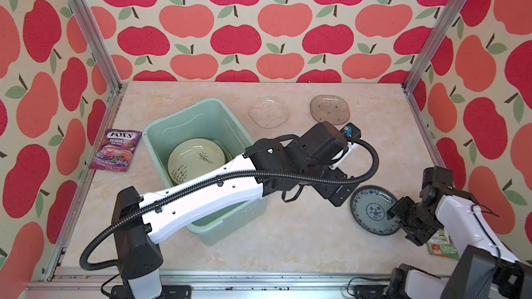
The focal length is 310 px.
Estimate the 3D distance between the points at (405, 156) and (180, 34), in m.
0.885
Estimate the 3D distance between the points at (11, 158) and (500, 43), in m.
1.271
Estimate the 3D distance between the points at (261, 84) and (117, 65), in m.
0.574
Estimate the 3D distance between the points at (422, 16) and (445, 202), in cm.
70.3
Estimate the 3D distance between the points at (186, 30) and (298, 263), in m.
0.820
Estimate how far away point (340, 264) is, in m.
0.817
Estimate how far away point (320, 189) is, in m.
0.611
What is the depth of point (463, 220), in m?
0.531
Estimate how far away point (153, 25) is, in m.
1.080
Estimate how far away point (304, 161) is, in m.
0.506
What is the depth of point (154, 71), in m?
1.231
